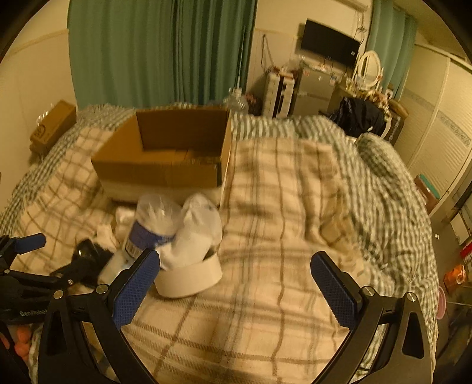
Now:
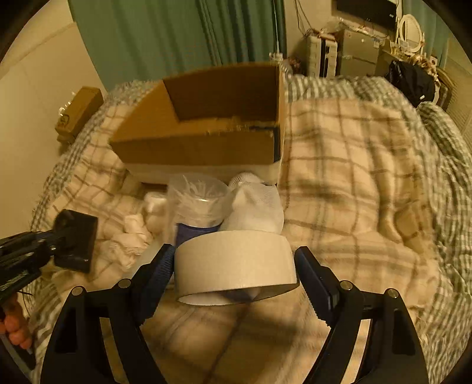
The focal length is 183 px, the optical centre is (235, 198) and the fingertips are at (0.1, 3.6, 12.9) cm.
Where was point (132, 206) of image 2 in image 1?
[102, 218]
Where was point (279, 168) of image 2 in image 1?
[221, 193]
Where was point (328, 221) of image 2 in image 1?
[260, 231]
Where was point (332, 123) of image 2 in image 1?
[269, 157]
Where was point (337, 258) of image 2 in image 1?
[266, 256]
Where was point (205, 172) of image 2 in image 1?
[164, 193]
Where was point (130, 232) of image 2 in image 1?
[103, 238]
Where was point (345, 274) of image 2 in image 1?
[274, 266]
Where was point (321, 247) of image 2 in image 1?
[253, 248]
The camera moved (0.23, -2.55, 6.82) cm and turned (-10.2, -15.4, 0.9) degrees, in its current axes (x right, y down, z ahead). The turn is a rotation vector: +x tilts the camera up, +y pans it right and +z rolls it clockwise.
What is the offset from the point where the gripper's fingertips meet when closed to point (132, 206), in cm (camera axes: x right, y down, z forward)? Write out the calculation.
Match in image 1: (102, 218)
Lens distortion: too large to triangulate
Depth by eye ≈ 26.4 cm
Right of the camera ≈ -16.9 cm
Down from the camera ≈ 1.3 cm
Offset = (right, down, depth) - fingertips = (-16.9, 1.3, 26.4) - (0.1, 3.6, 12.9) = (-17.0, -2.3, 13.5) cm
Between the fingers? no
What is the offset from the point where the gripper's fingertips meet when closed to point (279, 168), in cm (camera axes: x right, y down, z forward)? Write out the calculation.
Match in image 1: (221, 193)
Lens distortion: small
Corrected for the turn = (221, 193) rotated by (10.2, 15.4, -0.9) degrees = (271, 159)
Shift in y = 159 - 168 = -9 px, too small to triangulate
Depth by eye ≈ 20.1 cm
Right of the camera = (x - centre x) * depth / focal length = (279 - 235) * 20.1 / 183 = 4.8 cm
Down from the camera = (y - centre y) * depth / focal length = (168 - 198) * 20.1 / 183 = -3.3 cm
Offset = (right, down, depth) - fingertips = (4.8, -3.3, 20.1) - (0.1, 3.6, 12.9) = (4.7, -6.9, 7.2) cm
Between the fingers? no
